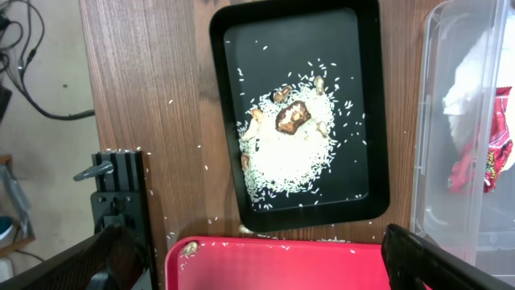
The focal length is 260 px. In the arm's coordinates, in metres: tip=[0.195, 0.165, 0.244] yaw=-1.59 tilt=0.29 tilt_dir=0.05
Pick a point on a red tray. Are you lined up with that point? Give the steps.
Red tray: pixel (249, 264)
Where the gripper would land: (261, 140)
Gap right in the image ≈ -0.012 m
Gap up in the image ≈ -0.183 m
Image right, in the arm's axes = (cos(yaw), sin(yaw)) = (cos(-1.59), sin(-1.59)) = (-0.019, -1.000)
Image up, in the arm's axes = (-sin(yaw), cos(yaw)) = (1.000, -0.019)
Move = gap right × image right + gap up × image up = -0.012 × (-0.019, -1.000) + (-0.183) × (1.000, -0.019) = (-0.183, 0.015) m
Target = tip + move = (0.195, 0.165) + (-0.183, 0.015) = (0.012, 0.180) m
Length of the move = √((-0.183)² + 0.015²) = 0.184 m
Lined up (within 0.02 m)? 0.184 ≥ 0.02, so no
